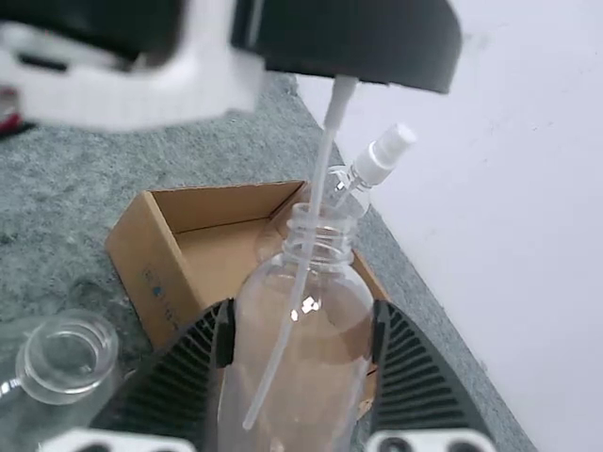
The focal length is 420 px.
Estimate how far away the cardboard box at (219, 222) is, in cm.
27.3
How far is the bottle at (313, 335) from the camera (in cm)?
12.7
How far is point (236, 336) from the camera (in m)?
0.126
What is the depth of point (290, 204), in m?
0.320
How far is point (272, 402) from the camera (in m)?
0.122
